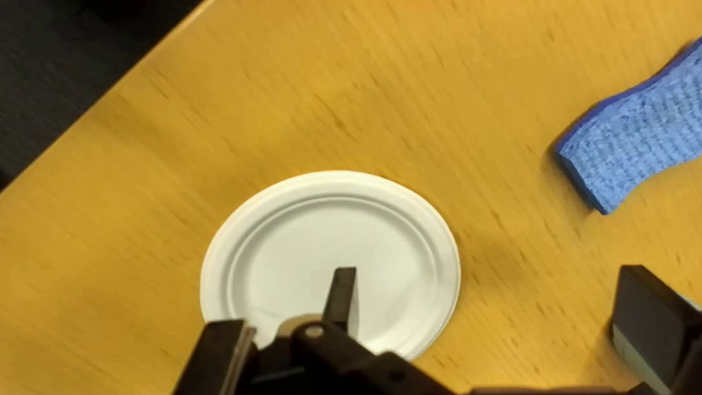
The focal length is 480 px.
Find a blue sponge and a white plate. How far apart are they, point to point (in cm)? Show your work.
Blue sponge: pixel (664, 122), depth ~ 28.8 cm
White plate: pixel (333, 219), depth ~ 30.9 cm
Gap across the image ~ 21.2 cm
Depth gap = 30.9 - 28.8 = 2.1 cm
Total distance = sqrt(gap across the image**2 + depth gap**2) = sqrt(21.2**2 + 2.1**2) = 21.3 cm
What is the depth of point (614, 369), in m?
0.420
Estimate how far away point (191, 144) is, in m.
0.274
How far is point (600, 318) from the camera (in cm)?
38.8
